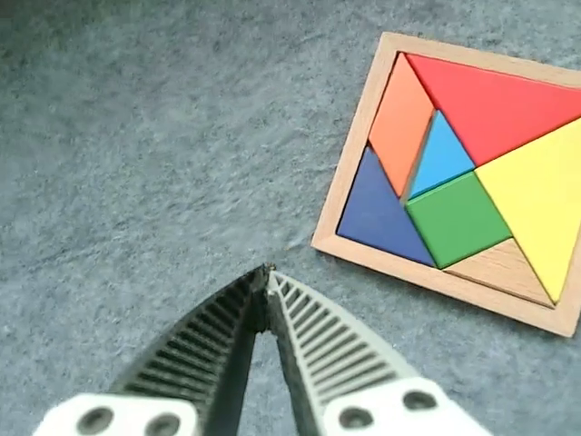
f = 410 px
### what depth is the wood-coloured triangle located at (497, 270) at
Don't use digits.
Eighteen centimetres

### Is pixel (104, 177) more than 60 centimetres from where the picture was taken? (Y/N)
N

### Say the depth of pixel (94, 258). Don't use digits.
Twenty-four centimetres

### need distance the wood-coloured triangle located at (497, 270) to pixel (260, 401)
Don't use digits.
Thirteen centimetres

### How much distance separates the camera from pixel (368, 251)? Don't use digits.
Twenty centimetres

